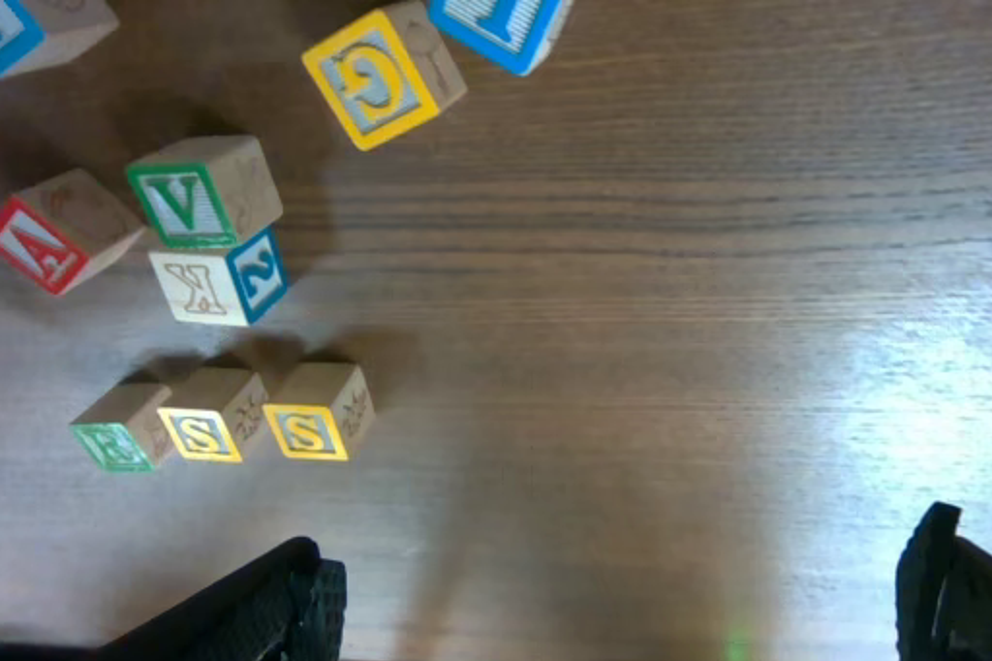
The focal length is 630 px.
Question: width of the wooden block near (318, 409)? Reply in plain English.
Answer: About 4.5 cm across.

